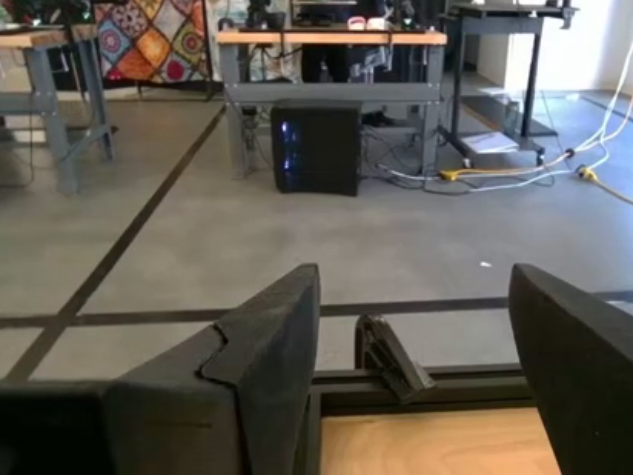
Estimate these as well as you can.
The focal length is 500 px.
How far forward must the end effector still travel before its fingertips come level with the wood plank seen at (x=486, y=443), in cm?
About 12.8cm
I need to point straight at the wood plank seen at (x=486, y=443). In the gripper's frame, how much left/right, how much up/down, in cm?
5.7cm to the right, 17.6cm down
